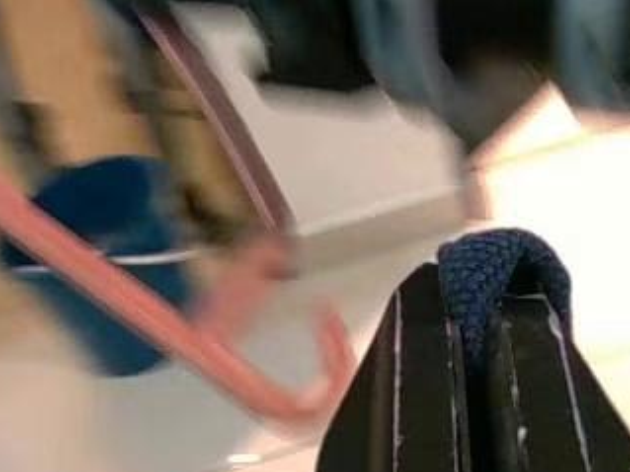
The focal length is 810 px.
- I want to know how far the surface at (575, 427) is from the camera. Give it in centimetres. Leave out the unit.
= 7.3
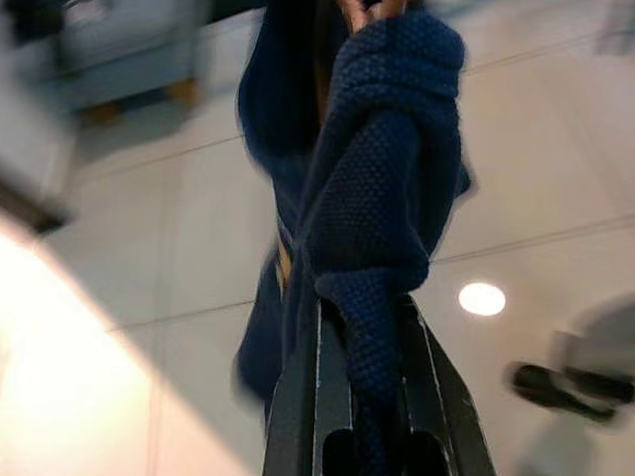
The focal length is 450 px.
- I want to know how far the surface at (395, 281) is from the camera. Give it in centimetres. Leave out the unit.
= 8.0
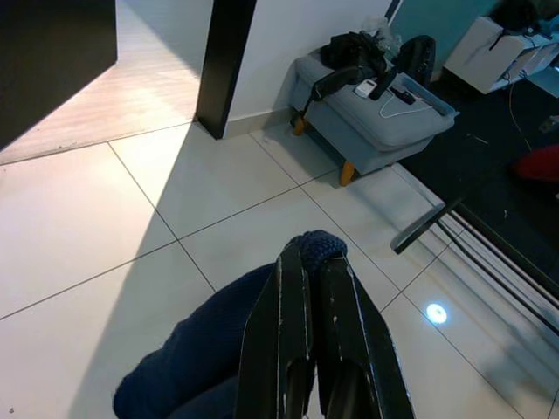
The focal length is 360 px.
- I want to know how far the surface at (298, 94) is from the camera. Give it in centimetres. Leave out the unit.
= 135.7
